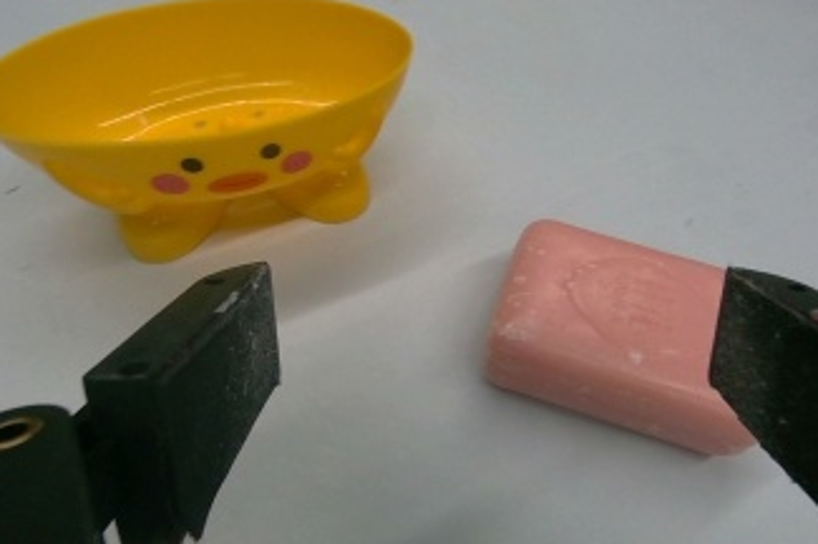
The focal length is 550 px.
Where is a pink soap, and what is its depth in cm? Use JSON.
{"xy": [602, 338], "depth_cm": 14.4}
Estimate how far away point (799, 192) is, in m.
0.228
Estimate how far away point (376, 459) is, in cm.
14.9
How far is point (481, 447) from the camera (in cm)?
15.3
